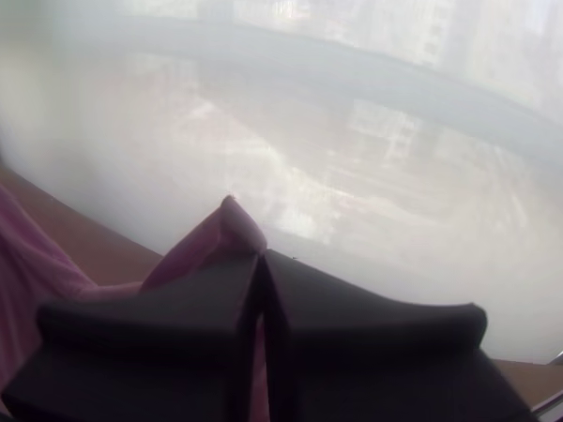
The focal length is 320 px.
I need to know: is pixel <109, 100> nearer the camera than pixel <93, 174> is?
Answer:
Yep
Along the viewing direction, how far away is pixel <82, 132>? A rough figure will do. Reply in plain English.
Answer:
It's roughly 62 centimeters from the lens.
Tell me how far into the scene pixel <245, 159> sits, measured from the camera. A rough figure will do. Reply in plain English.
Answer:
52 centimeters, roughly.
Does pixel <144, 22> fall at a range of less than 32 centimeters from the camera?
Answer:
Nope
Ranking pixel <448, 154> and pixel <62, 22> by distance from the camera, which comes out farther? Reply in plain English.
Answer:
Farther: pixel <62, 22>
